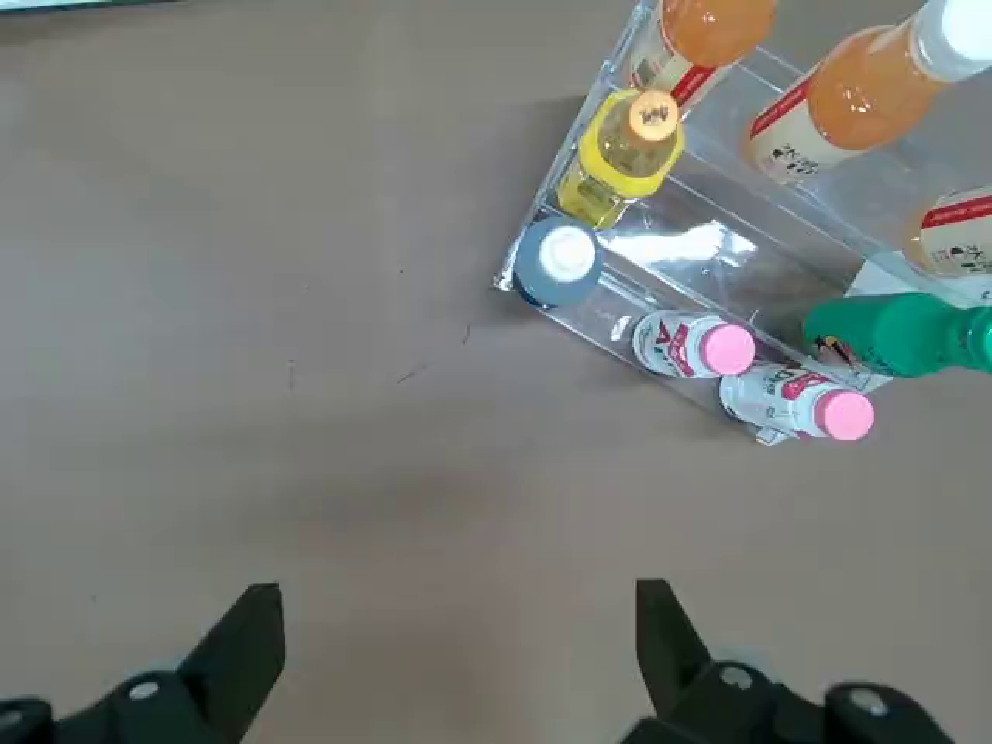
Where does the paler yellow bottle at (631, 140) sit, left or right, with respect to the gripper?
Right.
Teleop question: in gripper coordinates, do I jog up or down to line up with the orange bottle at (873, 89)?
Up.
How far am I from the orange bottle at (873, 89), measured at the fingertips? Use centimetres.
32.5 centimetres.
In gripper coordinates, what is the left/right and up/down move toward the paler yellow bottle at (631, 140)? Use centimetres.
Right by 8.5 centimetres and up by 16.7 centimetres.
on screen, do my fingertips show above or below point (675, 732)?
Above.
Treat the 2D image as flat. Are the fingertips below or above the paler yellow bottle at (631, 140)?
Below.
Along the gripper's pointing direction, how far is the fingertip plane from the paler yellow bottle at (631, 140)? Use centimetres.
21.1 centimetres.
